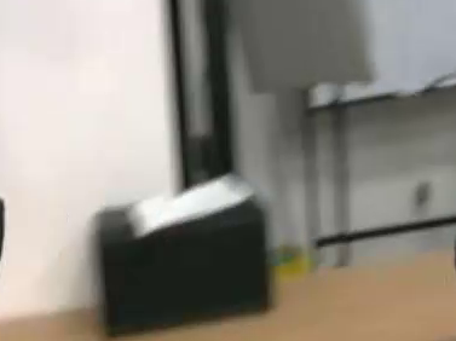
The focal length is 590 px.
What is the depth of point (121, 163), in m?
0.79
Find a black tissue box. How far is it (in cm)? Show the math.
Location: (192, 271)
Edges: (100, 273), (267, 259)
Size in the image = √((267 − 100)² + (273 − 259)²) = 168 px
Actual size ≈ 19.6 cm
Depth = focal length × actual size / size in the image = 590 × 19.6 / 168 = 68.8 cm
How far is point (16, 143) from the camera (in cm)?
77.3
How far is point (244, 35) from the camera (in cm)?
203.2
